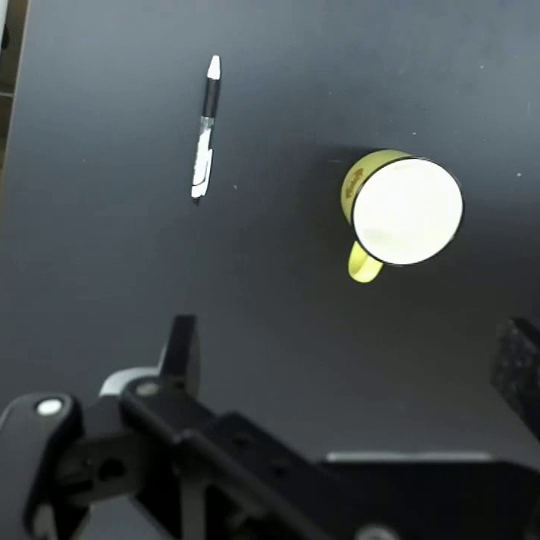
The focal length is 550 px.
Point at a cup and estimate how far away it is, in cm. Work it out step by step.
Location: (402, 199)
Endpoints: (347, 219), (462, 206)
Size in the image = sqrt((462 - 347)^2 + (219 - 206)^2) = 116 px
Real size: about 9.6 cm
Distance from the camera = focal length * real size / size in the image = 550 * 9.6 / 116 = 45.5 cm
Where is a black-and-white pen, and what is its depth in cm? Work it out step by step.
Location: (211, 92)
Endpoints: (198, 203), (215, 55)
Size in the image = sqrt((215 - 198)^2 + (203 - 55)^2) = 149 px
Real size: about 13.7 cm
Distance from the camera = focal length * real size / size in the image = 550 * 13.7 / 149 = 50.6 cm
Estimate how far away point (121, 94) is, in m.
0.51
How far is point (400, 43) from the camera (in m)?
0.50
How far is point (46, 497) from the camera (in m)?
0.09
